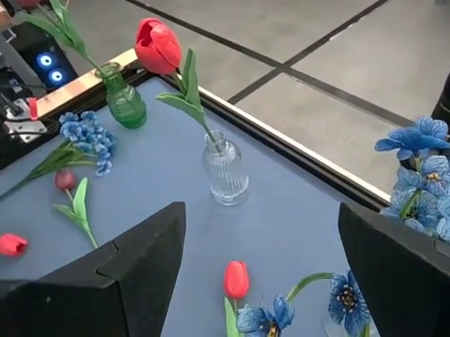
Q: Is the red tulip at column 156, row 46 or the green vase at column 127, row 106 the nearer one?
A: red tulip
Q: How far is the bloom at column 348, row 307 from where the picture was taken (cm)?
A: 14.7
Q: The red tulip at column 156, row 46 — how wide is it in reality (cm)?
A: 3.4
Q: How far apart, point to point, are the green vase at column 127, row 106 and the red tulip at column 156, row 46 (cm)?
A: 41.6
